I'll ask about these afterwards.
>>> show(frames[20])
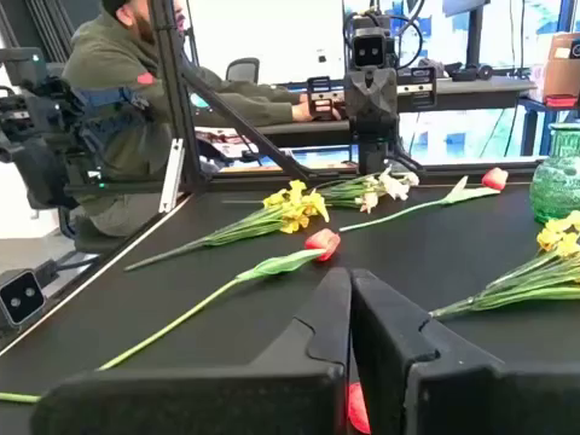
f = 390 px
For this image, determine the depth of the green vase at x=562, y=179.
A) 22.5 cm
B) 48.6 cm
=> B
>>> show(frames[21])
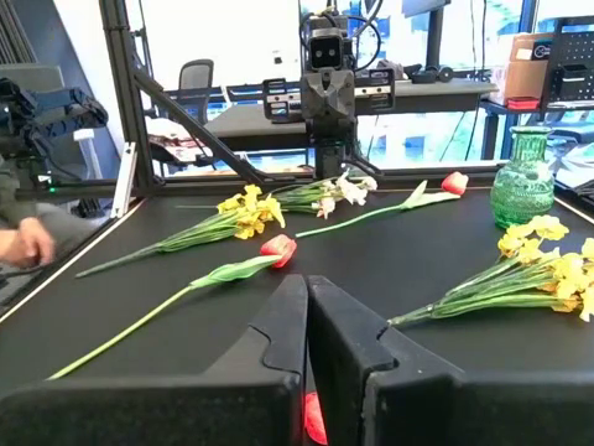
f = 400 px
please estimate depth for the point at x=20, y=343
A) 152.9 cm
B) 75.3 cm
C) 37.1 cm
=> C
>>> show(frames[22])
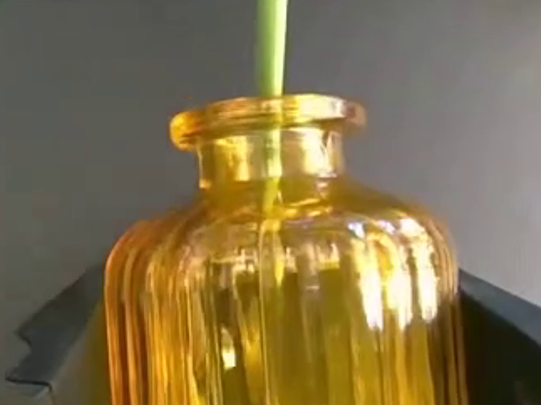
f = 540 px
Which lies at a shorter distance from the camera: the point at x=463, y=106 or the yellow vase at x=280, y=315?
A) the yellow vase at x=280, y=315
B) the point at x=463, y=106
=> A
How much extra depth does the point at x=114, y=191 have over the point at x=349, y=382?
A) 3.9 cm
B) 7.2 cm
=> B
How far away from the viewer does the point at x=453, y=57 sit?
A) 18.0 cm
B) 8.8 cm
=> A
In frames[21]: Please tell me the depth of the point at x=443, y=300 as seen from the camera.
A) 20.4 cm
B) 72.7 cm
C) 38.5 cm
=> C
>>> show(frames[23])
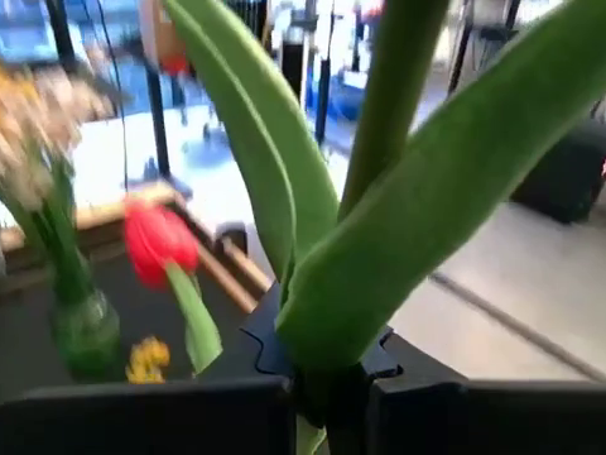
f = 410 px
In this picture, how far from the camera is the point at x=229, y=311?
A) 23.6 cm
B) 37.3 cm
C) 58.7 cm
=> C
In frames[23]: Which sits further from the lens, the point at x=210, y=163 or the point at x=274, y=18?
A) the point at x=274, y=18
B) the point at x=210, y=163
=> B
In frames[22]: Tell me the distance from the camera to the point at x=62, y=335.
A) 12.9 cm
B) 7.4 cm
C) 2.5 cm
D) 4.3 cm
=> B
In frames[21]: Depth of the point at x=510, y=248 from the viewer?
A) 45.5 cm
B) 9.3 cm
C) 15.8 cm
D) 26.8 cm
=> A
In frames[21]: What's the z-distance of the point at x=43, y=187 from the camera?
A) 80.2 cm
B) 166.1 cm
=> A
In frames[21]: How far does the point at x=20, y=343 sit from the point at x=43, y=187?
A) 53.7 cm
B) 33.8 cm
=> A
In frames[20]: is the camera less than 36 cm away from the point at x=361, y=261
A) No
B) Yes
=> A
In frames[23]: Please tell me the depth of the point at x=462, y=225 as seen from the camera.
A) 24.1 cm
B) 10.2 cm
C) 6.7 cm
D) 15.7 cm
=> C
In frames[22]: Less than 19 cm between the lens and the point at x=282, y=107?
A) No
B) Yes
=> B
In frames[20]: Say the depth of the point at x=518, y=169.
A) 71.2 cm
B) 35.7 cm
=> A
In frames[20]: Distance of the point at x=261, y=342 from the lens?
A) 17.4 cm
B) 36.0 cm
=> B
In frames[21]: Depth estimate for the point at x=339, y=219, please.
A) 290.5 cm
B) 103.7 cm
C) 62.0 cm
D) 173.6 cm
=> C
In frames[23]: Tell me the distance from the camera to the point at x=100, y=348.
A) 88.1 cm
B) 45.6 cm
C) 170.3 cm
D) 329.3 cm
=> B
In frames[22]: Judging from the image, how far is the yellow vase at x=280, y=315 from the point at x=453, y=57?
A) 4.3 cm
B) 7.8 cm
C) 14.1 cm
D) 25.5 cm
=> C
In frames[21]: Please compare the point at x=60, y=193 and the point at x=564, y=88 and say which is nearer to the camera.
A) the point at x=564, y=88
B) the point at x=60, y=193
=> B
